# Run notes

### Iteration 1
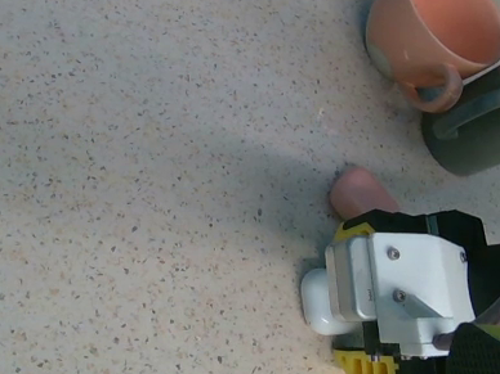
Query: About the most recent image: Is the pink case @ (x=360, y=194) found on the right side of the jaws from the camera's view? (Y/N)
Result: Y.

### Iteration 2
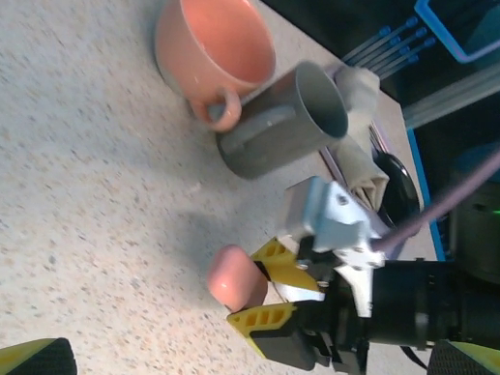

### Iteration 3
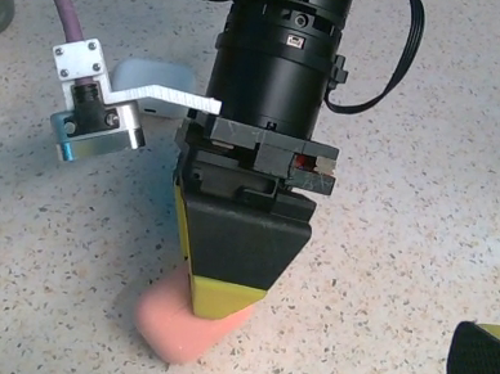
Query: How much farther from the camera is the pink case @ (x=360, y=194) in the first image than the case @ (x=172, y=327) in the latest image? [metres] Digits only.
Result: 0.135
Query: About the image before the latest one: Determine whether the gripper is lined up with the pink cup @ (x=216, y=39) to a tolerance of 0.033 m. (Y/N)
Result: N.
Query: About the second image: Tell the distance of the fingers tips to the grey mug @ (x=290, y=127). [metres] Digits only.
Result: 0.275
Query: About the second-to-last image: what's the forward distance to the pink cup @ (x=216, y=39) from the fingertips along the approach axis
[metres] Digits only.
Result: 0.366
